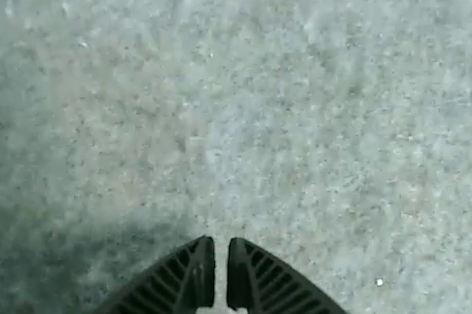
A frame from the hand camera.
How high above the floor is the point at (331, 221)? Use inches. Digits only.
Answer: 0.0
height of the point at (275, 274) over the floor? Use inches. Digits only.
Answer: 1.6
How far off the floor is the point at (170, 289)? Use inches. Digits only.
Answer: 1.8
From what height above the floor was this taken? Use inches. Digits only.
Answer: 6.0
